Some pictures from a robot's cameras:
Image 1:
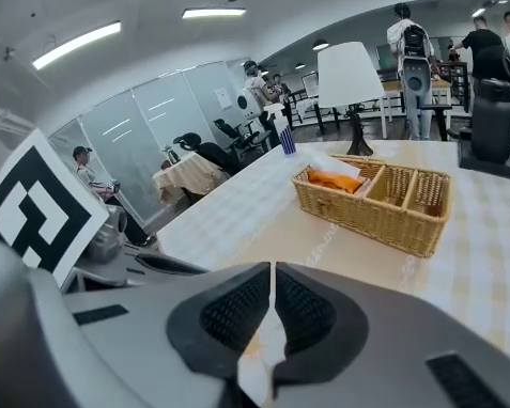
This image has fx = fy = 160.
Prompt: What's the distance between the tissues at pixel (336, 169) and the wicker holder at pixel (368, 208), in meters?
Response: ~0.11 meters

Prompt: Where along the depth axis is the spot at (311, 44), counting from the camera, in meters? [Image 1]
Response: ~2.86 meters

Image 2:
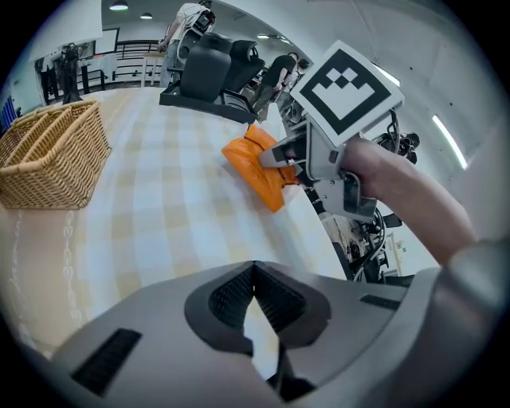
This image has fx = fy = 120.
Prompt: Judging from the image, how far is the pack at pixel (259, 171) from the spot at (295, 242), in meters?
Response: ~0.15 meters

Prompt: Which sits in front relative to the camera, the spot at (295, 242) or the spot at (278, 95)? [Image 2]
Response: The spot at (295, 242)

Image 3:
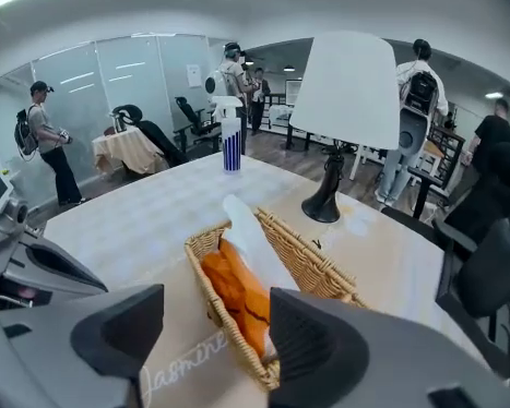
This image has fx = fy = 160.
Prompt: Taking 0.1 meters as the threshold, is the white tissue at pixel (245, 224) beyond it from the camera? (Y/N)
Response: Y

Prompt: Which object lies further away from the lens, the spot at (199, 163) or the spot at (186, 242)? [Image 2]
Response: The spot at (199, 163)

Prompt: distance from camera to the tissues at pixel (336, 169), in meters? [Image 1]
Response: ~0.30 meters

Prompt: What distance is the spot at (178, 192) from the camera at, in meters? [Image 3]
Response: ~0.45 meters

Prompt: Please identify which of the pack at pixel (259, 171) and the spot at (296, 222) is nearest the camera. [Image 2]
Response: The pack at pixel (259, 171)

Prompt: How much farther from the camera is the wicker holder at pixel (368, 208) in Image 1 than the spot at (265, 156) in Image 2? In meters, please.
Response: 0.05 meters

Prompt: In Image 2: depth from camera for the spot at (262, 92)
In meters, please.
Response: ~1.89 meters

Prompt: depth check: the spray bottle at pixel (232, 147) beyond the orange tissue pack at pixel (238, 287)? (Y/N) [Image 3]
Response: Y

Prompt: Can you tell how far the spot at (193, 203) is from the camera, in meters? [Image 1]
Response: ~2.84 meters

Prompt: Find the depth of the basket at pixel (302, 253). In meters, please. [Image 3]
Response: ~0.21 meters

